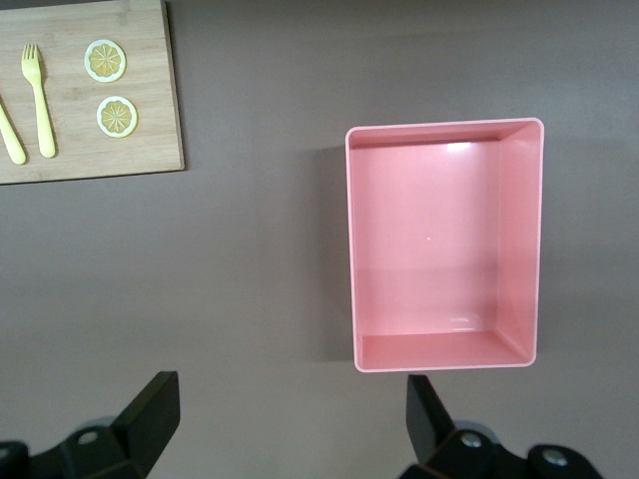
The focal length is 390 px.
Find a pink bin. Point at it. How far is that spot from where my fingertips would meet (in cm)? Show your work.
Where the fingertips would meet: pixel (296, 381), depth ~ 16.4 cm
Pink bin: pixel (444, 195), depth ~ 57.9 cm
Ahead = object depth - fingertip depth = 57.9 - 16.4 = 41.5 cm
Right of the fingertips ~ 19.5 cm
Down from the fingertips ~ -12.9 cm
Total distance = sqrt(ahead**2 + right**2 + down**2) = sqrt(41.5**2 + 19.5**2 + (-12.9)**2) = 47.6 cm
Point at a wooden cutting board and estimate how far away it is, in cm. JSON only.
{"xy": [63, 30], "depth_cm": 55.2}
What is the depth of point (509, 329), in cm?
57.2
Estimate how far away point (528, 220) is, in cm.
50.5
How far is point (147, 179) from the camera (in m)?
0.591
